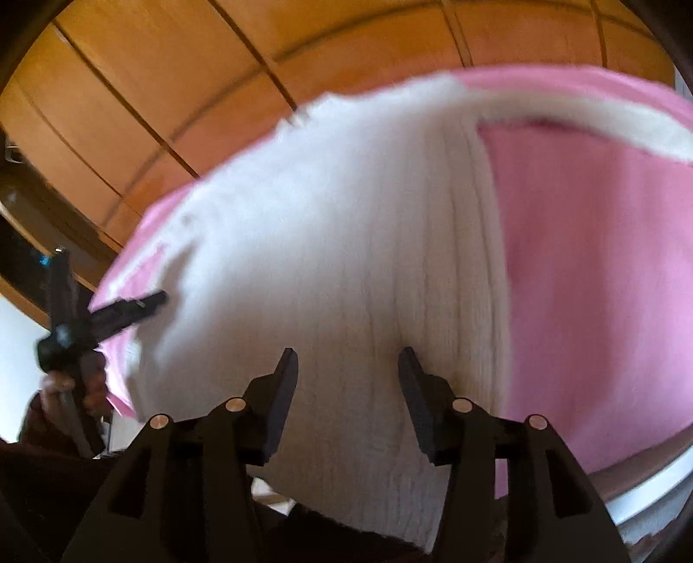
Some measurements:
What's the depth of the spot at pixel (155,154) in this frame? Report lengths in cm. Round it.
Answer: About 57 centimetres.
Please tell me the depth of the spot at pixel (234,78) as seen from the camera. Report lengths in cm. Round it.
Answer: About 40 centimetres.
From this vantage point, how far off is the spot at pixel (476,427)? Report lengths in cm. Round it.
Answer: About 7 centimetres.
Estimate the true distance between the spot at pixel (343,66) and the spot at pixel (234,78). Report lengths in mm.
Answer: About 237 millimetres.
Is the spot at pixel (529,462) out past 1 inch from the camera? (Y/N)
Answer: Y.
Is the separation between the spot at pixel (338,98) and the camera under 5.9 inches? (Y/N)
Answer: N.
